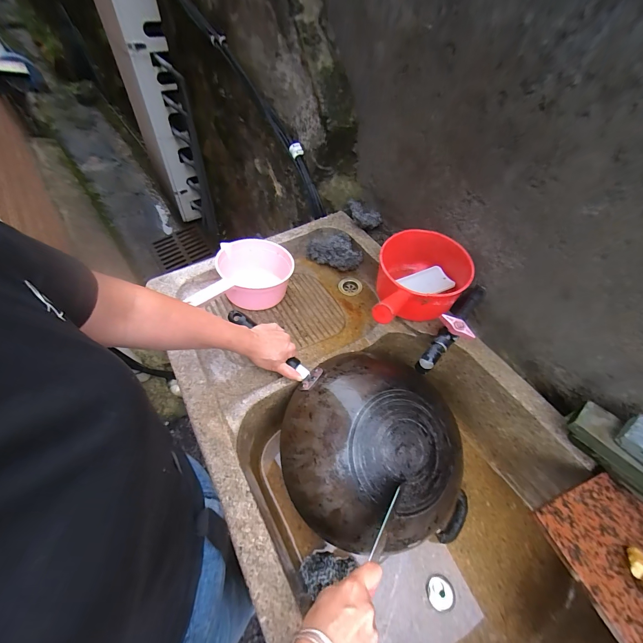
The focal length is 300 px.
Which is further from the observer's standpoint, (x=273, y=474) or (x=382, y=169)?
(x=382, y=169)

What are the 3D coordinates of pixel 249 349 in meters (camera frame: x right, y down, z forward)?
(-0.124, 0.048, 0.514)

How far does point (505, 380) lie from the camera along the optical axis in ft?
1.811

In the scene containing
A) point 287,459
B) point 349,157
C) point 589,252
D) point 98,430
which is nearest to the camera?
point 98,430

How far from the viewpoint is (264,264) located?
2.571 ft

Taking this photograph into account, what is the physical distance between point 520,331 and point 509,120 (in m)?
0.365

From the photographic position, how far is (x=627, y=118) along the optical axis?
12.76 inches

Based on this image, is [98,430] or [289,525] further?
[289,525]

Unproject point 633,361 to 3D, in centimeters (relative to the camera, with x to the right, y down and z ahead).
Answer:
(43.3, 5.5, 41.5)

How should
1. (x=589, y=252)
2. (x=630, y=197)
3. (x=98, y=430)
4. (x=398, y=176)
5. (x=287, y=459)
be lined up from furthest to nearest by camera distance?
(x=398, y=176) → (x=287, y=459) → (x=589, y=252) → (x=630, y=197) → (x=98, y=430)

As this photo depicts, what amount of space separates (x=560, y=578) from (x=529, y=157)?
72.5 cm

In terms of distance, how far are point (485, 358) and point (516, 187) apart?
300 mm

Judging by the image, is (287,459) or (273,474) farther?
(273,474)

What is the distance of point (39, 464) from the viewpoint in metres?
0.151

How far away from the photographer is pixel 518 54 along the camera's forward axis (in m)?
0.380

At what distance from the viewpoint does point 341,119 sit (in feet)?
2.681

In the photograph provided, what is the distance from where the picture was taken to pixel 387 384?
514 mm

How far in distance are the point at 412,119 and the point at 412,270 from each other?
33.1 centimetres

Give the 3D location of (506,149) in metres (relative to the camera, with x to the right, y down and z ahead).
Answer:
(0.286, -0.265, 0.461)

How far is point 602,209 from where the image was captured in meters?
0.374

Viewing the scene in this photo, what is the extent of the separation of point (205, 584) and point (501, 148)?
706mm

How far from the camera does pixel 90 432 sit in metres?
0.178

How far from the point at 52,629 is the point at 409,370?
521 millimetres
